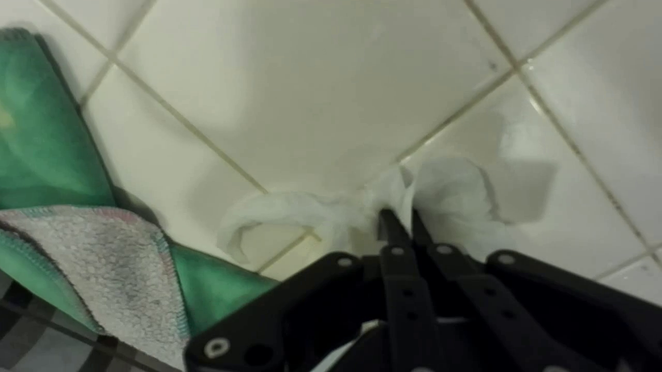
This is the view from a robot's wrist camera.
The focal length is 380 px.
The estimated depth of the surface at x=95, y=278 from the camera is 6.8 inches.
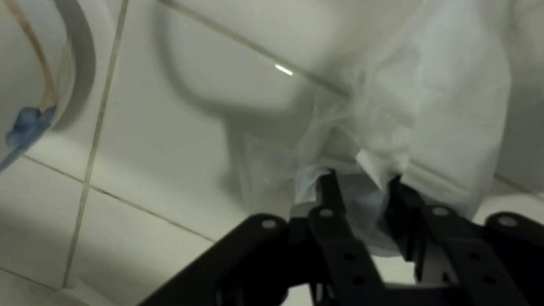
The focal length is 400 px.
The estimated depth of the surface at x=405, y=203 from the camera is 5.4 inches.
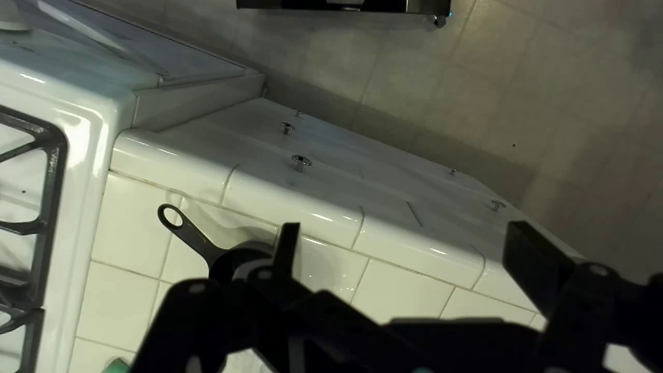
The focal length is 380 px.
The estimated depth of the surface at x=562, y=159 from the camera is 52.6 inches.
